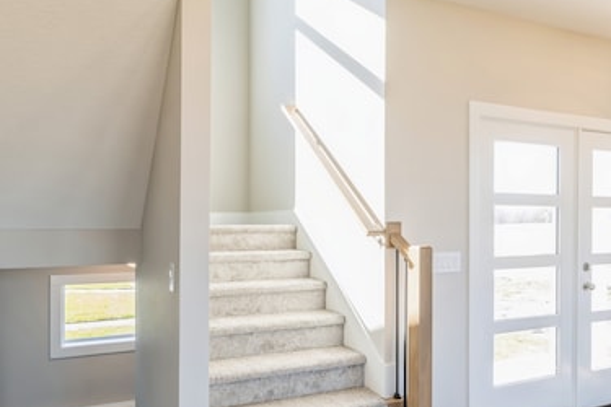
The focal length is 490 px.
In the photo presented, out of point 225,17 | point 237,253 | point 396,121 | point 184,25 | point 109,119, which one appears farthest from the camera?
point 225,17

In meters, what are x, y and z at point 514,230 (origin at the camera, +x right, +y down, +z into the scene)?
(1.36, 0.19, 3.29)

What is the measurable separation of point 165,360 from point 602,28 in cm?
352

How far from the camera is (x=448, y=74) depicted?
121 inches

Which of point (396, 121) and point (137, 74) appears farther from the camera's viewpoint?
point (396, 121)

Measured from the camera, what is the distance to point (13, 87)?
2.14 meters

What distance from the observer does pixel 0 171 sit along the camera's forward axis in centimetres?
246

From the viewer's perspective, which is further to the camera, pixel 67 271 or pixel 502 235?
pixel 67 271

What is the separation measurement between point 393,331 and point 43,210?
2106 mm

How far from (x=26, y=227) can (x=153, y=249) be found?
83cm

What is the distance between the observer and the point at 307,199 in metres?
3.74

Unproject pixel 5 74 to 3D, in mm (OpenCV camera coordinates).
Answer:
(-1267, -541, 2093)

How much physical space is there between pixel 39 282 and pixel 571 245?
428 centimetres

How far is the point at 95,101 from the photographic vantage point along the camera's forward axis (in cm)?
232

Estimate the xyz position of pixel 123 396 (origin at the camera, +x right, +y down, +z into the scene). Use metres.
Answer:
(-1.74, 1.84, 4.50)

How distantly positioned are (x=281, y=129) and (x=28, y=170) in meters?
2.21

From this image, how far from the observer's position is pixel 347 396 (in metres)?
2.73

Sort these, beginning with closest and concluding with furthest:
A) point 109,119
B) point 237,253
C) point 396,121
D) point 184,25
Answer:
point 184,25, point 109,119, point 396,121, point 237,253

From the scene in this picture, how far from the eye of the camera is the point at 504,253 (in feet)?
10.7

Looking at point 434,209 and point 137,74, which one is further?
point 434,209

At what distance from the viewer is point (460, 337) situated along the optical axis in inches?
118

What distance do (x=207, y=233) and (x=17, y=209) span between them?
138 cm

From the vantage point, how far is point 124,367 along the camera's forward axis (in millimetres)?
4529
